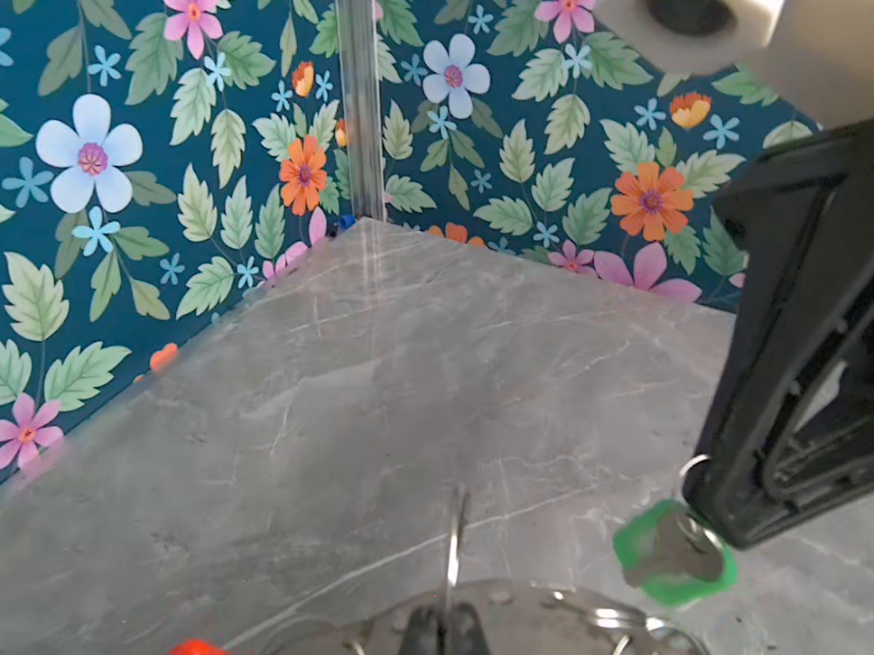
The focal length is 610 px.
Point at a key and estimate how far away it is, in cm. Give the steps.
Location: (671, 563)
Edge pixels: (630, 520), (710, 595)
Size in pixels = sqrt((710 - 630)^2 + (595 - 520)^2) = 110 px
Physical size: about 2.4 cm
Distance from the camera = focal length * physical size / size in pixels = 610 * 2.4 / 110 = 13.3 cm
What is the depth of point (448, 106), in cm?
73.9
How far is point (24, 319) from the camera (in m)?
0.465
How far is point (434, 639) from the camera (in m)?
0.083
